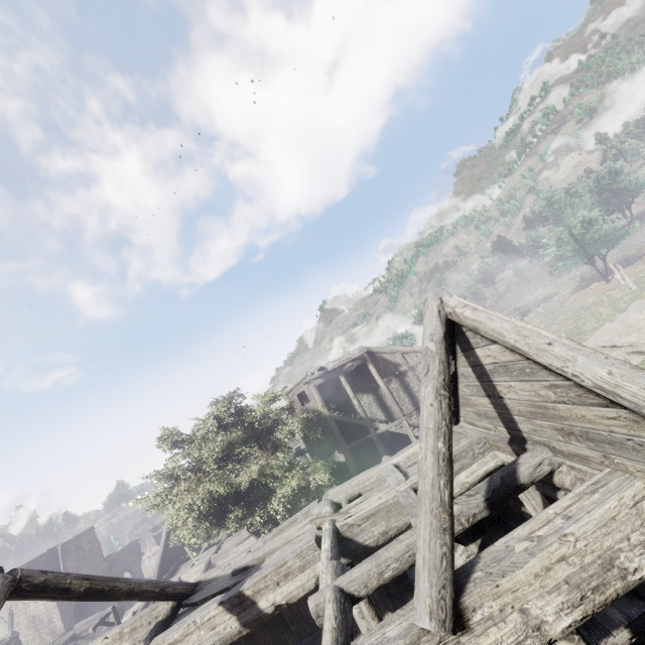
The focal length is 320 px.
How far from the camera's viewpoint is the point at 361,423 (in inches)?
905

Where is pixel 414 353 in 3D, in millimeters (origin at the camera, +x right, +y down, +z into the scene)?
(7376, 2459, 25797)

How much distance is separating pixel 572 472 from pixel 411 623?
3648 millimetres

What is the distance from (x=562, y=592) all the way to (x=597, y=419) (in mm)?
1992

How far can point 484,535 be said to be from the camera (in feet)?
30.3

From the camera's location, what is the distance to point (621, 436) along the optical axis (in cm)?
380

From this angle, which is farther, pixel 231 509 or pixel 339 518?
pixel 231 509

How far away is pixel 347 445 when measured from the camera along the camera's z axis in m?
22.8

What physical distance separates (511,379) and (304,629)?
961 centimetres

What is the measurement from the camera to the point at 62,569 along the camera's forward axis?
35188mm

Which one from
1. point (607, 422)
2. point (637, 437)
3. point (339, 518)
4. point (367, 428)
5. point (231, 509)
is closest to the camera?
point (637, 437)

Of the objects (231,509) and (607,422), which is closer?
(607,422)

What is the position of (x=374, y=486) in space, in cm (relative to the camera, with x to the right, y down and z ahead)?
(145, 459, 903)

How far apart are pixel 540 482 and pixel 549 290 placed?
2845 inches

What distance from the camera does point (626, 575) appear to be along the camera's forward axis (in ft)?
11.7

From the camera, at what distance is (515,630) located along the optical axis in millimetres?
3539

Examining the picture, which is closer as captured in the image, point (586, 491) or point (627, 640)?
point (586, 491)

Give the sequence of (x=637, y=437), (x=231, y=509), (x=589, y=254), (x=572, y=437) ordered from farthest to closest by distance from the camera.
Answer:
(x=589, y=254)
(x=231, y=509)
(x=572, y=437)
(x=637, y=437)

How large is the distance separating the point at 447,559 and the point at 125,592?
303 inches

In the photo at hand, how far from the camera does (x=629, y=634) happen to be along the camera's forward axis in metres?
5.33

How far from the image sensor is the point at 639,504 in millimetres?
3803

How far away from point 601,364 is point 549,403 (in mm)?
1500

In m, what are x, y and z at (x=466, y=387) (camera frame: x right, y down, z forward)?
(3.37, 1.52, 7.56)
